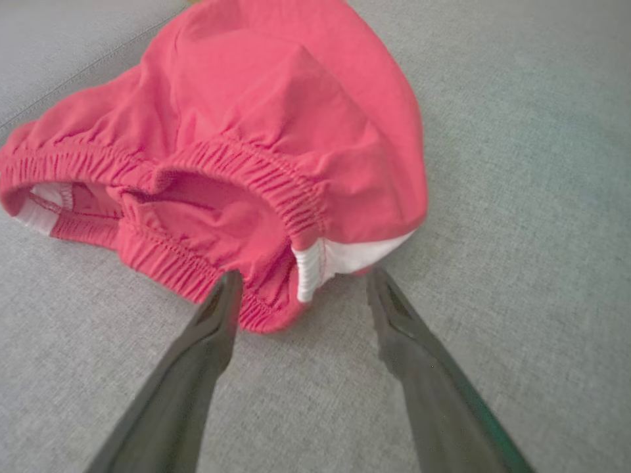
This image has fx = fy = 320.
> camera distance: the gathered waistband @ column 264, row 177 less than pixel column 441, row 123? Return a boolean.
true
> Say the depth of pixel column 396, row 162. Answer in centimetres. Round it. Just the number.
14
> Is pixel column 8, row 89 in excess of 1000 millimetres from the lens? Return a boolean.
false
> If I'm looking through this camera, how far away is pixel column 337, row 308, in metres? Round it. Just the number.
0.14
